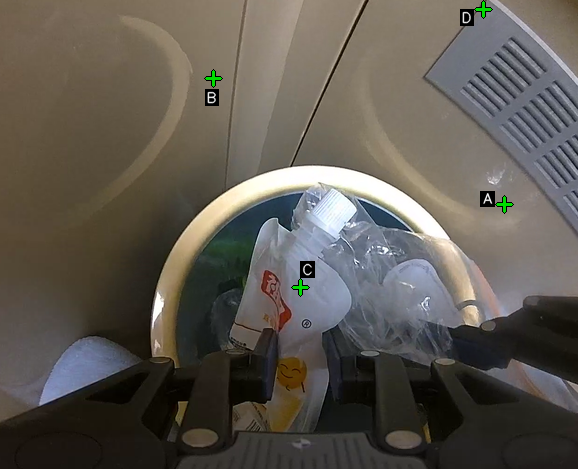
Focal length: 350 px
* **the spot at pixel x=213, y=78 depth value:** 8.2 in
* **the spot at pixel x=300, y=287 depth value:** 6.1 in
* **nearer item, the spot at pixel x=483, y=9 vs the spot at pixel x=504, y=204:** the spot at pixel x=483, y=9
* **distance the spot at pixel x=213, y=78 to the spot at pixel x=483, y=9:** 6.8 in
